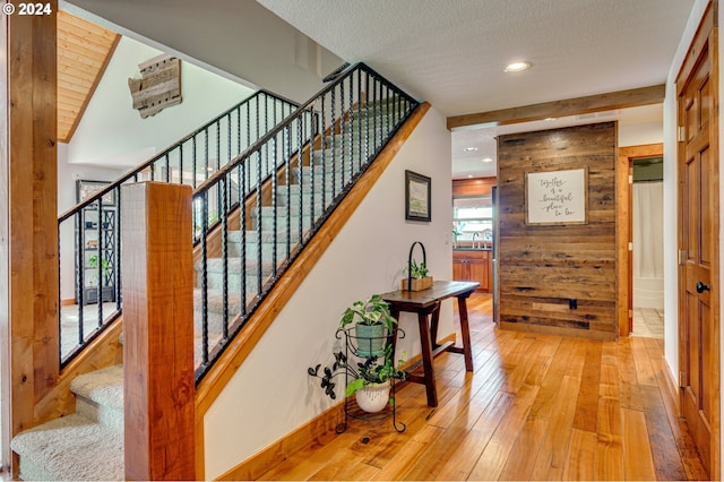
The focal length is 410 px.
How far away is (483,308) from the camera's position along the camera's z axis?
6453mm

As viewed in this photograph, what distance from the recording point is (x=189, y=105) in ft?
16.3

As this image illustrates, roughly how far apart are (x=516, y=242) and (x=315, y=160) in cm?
269

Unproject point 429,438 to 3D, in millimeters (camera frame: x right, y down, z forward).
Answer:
(383, 1122, 2340)

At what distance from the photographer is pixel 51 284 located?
211 cm

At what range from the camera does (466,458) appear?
83.5 inches

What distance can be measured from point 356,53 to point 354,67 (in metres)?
0.13

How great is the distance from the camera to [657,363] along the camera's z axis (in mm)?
3652

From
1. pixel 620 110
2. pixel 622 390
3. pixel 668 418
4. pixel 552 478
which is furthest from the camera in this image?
pixel 620 110

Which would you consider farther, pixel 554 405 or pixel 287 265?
pixel 554 405

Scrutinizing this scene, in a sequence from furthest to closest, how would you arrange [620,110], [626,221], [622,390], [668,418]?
[626,221] > [620,110] > [622,390] > [668,418]

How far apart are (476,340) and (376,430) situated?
2.39 meters

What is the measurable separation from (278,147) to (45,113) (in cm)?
233

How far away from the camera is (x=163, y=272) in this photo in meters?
1.49

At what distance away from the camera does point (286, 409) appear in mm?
2146

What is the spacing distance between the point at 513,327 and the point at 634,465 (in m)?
2.96

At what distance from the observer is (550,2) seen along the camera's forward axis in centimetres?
215

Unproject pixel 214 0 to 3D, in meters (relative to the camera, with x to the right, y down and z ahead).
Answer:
(-1.23, -2.01, 3.44)

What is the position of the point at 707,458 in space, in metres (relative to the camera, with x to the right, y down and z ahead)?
(1.65, 1.04, 1.97)

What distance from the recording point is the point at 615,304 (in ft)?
14.4

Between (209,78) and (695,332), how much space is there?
5.03 meters

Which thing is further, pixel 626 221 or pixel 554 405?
pixel 626 221
